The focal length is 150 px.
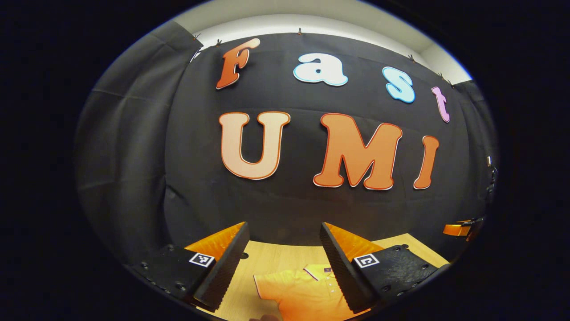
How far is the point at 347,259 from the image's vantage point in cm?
7.2

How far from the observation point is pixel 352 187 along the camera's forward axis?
0.53 m

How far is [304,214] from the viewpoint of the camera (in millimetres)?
591

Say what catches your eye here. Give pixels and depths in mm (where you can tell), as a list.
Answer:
- black cloth wall (285,205): 596 mm
- orange shirt (302,294)

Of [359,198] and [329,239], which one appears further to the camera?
[359,198]

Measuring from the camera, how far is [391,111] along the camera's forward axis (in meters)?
0.45

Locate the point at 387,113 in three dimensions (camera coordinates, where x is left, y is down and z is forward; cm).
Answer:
(-42.7, -24.5, 45.2)

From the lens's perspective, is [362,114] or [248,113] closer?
[362,114]

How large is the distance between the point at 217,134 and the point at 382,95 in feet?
2.62

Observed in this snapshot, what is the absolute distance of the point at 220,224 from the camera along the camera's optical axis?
666 millimetres

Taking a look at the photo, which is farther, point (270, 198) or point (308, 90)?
point (270, 198)

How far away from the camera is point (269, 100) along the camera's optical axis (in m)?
0.55

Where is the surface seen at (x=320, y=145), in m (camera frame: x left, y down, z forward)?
(-0.132, -0.083, 0.529)

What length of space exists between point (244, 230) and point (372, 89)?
2.253 ft

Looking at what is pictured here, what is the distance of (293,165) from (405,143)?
0.51 meters

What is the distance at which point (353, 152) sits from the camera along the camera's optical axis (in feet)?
1.61

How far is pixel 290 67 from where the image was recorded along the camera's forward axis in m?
0.51

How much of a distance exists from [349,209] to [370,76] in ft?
2.27
